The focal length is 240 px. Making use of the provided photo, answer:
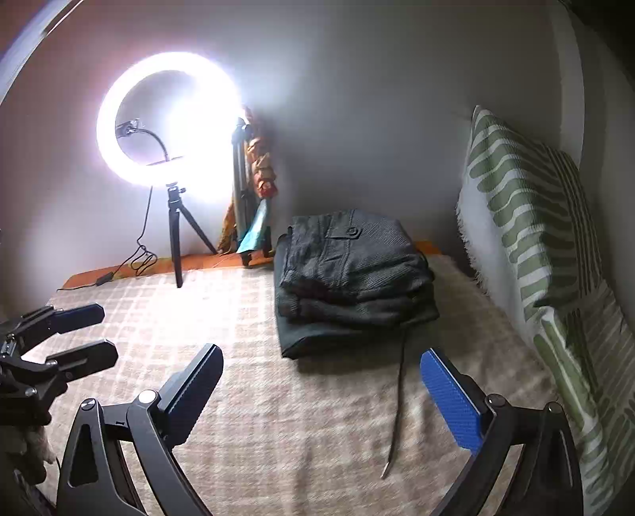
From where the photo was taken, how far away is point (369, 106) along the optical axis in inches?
16.86

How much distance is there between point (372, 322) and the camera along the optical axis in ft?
1.016

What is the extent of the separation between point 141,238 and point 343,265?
1.668ft

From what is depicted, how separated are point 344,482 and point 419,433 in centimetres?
11.1

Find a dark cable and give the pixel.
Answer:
(399, 399)

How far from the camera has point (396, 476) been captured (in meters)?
0.195

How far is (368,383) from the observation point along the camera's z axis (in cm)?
30.3

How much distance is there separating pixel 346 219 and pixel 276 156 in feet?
0.656

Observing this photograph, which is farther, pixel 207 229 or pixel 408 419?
pixel 207 229

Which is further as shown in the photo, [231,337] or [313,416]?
[231,337]

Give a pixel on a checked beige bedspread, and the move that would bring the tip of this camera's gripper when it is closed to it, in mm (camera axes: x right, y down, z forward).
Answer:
(246, 317), offset (-124, 38, 266)

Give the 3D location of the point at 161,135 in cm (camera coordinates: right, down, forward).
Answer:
(-29.0, -25.3, 32.5)

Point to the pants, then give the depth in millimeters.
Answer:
[353,261], 351 millimeters

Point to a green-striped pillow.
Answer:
(535, 246)

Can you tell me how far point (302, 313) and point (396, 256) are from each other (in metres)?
0.155

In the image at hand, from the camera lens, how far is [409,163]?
51.9 centimetres

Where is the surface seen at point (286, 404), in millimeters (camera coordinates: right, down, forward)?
(-41, 166, 276)

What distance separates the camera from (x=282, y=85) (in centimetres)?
37.5

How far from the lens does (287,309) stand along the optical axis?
319mm

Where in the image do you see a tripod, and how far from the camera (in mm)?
[174, 214], 431 mm

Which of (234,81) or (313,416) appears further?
(234,81)

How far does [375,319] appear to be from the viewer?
12.19 inches
